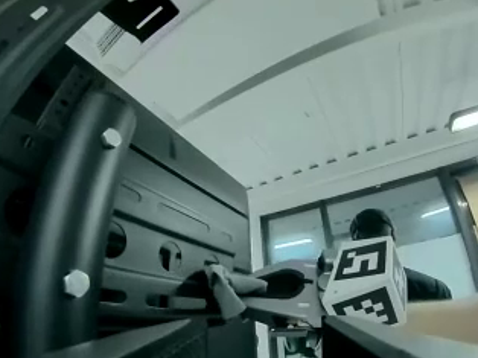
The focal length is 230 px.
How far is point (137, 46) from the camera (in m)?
1.014
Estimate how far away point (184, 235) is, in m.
0.253
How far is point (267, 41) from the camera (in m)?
1.093
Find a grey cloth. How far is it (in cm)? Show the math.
Location: (227, 285)
Opposite edges: (222, 317), (237, 274)
Apparent size = sqrt((237 - 222)^2 + (317 - 274)^2) = 46 px
Physical size ≈ 5.4 cm
Distance = focal length * physical size / apparent size = 230 * 5.4 / 46 = 27.0 cm
